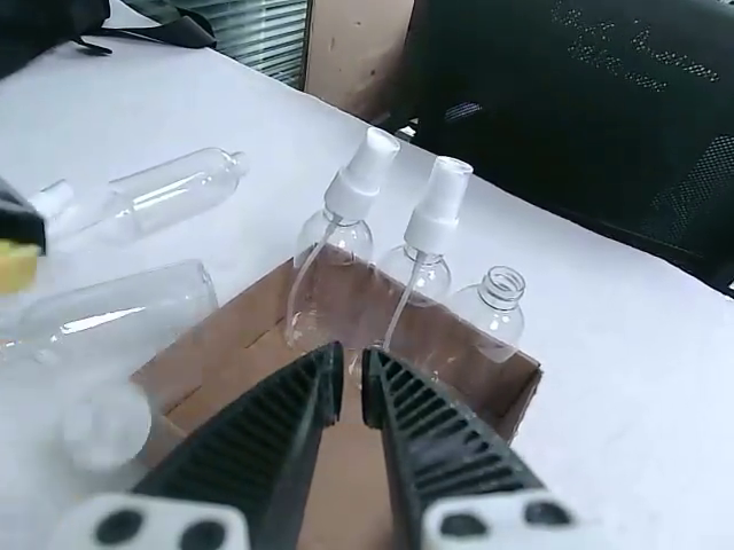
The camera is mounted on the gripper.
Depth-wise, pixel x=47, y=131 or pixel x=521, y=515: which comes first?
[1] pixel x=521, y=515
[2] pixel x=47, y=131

1

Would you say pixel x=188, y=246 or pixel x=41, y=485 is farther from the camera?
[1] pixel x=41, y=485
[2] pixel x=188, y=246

2

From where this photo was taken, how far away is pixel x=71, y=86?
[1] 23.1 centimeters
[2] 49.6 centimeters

2

